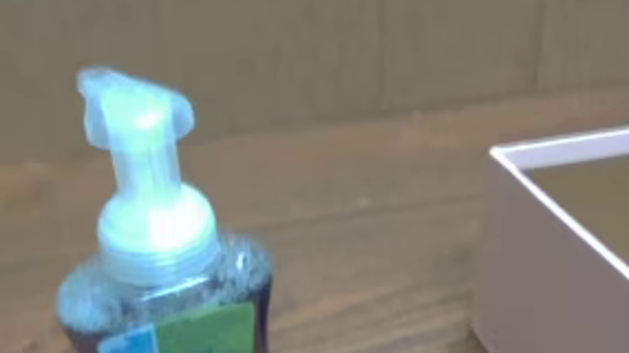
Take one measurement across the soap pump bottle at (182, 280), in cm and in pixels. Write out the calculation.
Physical span: about 7.7 cm
Edge pixels: (60, 290), (269, 273)
Span in pixels = sqrt((269 - 60)^2 + (290 - 273)^2) = 210 px
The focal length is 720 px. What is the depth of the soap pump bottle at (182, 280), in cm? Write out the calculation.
Distance from the camera = focal length * physical span / span in pixels = 720 * 7.7 / 210 = 26.4 cm
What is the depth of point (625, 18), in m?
0.634
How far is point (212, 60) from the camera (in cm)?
59.3
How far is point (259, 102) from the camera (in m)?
0.618
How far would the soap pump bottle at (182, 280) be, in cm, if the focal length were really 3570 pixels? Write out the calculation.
Distance from the camera = focal length * physical span / span in pixels = 3570 * 7.7 / 210 = 130.9 cm
